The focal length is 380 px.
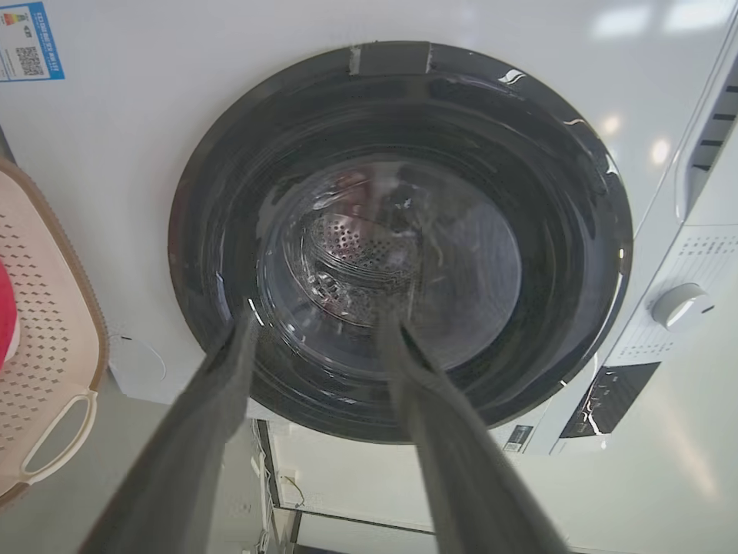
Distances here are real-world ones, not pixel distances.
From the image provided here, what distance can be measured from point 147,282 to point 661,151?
0.566m

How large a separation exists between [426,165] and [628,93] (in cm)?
17.0

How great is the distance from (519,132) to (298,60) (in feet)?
0.639

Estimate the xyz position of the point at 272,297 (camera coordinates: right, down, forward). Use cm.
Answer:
(-12.1, 2.6, 45.1)

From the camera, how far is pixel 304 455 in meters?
1.301

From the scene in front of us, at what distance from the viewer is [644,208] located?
378 mm

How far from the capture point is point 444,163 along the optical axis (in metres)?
0.351

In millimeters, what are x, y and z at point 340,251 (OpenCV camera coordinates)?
(-36, -31, 442)

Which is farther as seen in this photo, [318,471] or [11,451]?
[318,471]

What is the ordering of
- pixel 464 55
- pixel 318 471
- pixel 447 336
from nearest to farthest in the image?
pixel 464 55, pixel 447 336, pixel 318 471

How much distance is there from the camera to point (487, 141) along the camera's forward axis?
1.075 ft

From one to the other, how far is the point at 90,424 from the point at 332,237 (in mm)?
341

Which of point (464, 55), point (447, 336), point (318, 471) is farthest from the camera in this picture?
point (318, 471)

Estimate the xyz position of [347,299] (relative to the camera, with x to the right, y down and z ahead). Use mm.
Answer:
(-30, 30, 484)

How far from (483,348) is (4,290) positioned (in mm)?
531

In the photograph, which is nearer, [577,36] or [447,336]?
[577,36]

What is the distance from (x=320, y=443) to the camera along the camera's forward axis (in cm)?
125.1

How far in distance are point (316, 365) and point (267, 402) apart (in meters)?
0.084

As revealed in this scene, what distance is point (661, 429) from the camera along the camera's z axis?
0.696 meters

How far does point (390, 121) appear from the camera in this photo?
1.045ft

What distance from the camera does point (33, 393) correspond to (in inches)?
14.30

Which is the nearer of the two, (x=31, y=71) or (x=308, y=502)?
(x=31, y=71)

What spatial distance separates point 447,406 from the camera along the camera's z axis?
79 mm
